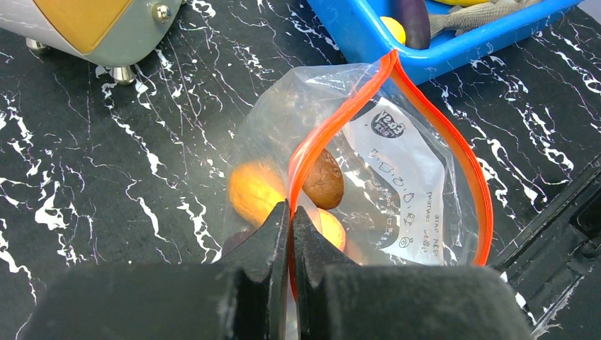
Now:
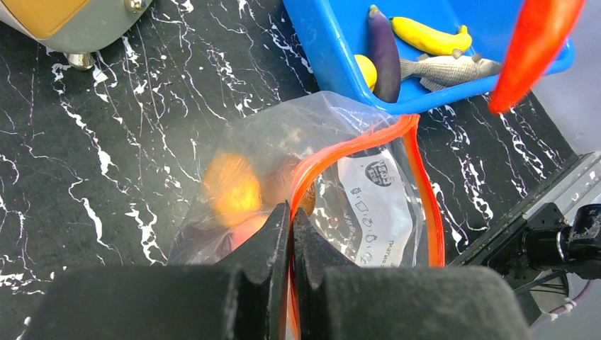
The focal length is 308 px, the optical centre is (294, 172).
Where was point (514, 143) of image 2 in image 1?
[586, 82]
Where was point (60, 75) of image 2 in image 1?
[109, 93]
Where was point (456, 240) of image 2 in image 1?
[531, 198]
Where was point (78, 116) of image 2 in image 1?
[127, 125]
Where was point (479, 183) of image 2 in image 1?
[548, 133]
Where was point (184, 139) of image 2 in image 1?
[222, 131]
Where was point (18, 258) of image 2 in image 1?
[91, 257]
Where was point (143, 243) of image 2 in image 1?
[196, 233]
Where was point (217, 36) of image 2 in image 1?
[241, 33]
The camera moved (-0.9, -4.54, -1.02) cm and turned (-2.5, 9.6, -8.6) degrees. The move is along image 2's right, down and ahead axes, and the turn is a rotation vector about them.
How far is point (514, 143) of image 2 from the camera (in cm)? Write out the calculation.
Same point in image 1: (586, 82)
Lens distortion: small
Corrected for the turn = (586, 82) rotated by (2.5, -9.6, 8.6) degrees = (512, 116)
Parallax in y = 116 - 143 = -27 px
Pixels from centre = 116 - 172 = -56 px
Depth = (focal length * move down - pixels from centre * move ahead) / parallax = (308 * (-4.54) - (-56) * (-1.02)) / (-27) = (-1398.32 - 57.12) / (-27) = -1455.44 / (-27) = 53.9 cm
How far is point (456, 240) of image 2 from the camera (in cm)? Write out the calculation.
Same point in image 1: (531, 198)
Lens distortion: small
Corrected for the turn = (531, 198) rotated by (2.5, -9.6, 8.6) degrees = (452, 210)
Parallax in y = 210 - 240 = -30 px
Pixels from centre = 210 - 172 = 38 px
Depth = (focal length * move down - pixels from centre * move ahead) / parallax = (308 * (-4.54) - 38 * (-1.02)) / (-30) = (-1398.32 - (-38.76)) / (-30) = -1359.56 / (-30) = 45.3 cm
